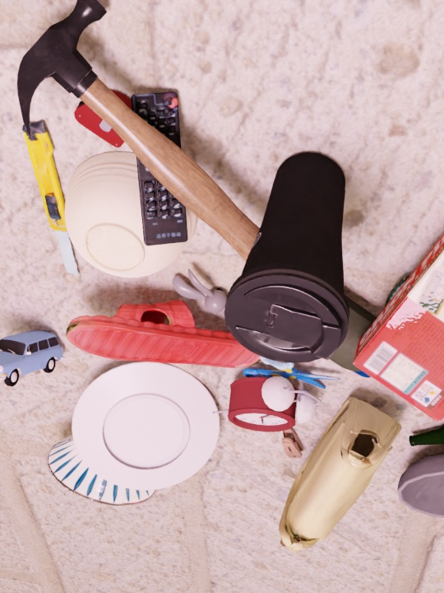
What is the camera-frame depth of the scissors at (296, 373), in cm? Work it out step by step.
Edges: (251, 367), (336, 380)
Real size across the line of sight: about 11.0 cm
Size in the image = sqrt((336 - 251)^2 + (380 - 367)^2) = 86 px
Focal length: about 750 px
Distance from the camera = focal length * real size / size in the image = 750 * 11.0 / 86 = 95.9 cm
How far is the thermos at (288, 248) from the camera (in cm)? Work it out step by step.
Edges: (295, 153), (295, 363)
Real size across the line of sight: about 19.6 cm
Size in the image = 363 - 153 = 210 px
Distance from the camera = focal length * real size / size in the image = 750 * 19.6 / 210 = 70.0 cm
